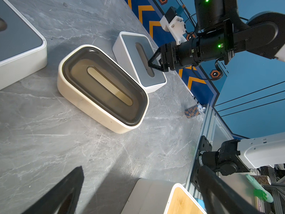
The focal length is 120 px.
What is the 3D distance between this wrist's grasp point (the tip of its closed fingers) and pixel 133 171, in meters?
0.235

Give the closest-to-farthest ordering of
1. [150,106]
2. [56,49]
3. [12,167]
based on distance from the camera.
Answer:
[12,167] → [56,49] → [150,106]

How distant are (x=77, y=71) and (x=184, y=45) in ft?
0.865

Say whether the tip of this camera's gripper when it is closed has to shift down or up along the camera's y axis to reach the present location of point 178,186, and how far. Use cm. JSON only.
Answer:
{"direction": "down", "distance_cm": 8.5}

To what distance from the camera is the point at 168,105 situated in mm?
467

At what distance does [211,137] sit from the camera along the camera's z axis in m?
0.572

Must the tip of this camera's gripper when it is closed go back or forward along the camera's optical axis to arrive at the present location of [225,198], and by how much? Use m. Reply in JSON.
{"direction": "back", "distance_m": 0.024}

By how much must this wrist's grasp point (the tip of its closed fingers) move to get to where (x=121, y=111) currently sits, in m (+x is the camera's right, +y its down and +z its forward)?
(-0.045, -0.041, 0.166)

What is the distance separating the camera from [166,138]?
40.7 cm

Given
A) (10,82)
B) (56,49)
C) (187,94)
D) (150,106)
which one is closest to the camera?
(10,82)

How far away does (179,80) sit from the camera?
570mm

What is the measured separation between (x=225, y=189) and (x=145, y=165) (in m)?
0.279

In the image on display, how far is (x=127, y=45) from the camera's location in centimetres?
35.8

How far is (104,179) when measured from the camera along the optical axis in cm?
26.3

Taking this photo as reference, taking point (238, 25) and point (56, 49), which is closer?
point (238, 25)

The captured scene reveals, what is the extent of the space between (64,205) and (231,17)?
13.79 inches

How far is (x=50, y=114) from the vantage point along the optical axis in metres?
0.244

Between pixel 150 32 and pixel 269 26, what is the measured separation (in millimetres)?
507

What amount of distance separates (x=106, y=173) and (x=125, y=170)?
4.7 centimetres

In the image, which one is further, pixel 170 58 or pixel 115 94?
pixel 170 58

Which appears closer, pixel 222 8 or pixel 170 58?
pixel 222 8

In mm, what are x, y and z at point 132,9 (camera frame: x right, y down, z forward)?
(-49, -464, 602)

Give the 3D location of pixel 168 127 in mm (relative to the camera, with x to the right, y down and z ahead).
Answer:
(93, 67, 428)

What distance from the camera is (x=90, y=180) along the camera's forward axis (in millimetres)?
247

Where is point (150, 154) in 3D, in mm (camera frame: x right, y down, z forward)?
(23, 130, 349)

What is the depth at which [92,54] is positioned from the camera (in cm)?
26.5

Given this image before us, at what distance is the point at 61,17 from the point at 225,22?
40.9cm
